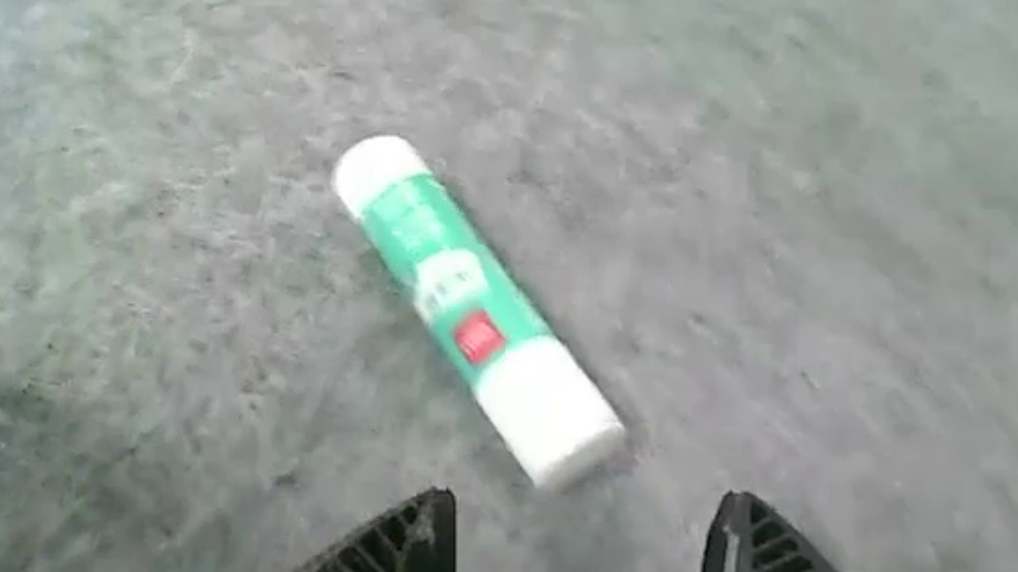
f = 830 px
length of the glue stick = 86 mm
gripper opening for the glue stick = 20 mm
